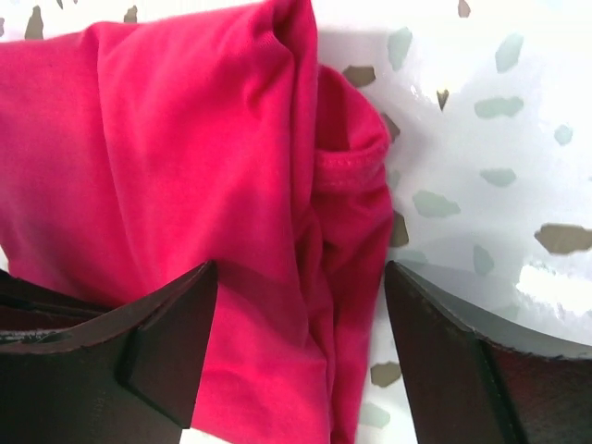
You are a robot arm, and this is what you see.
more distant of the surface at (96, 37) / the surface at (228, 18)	The surface at (96, 37).
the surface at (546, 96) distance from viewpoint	114 mm.
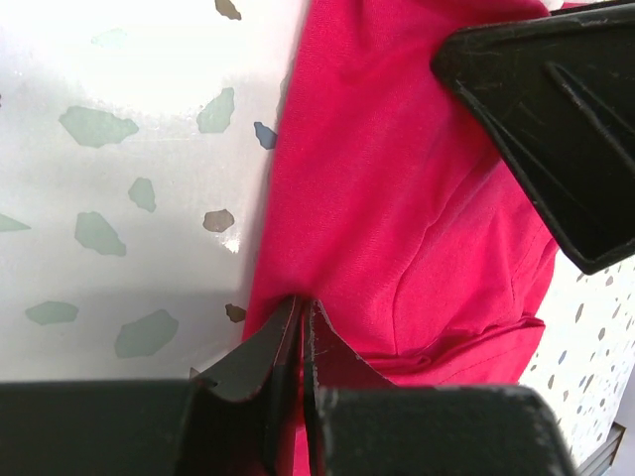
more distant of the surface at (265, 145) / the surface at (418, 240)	The surface at (418, 240).
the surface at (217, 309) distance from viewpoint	135 mm.
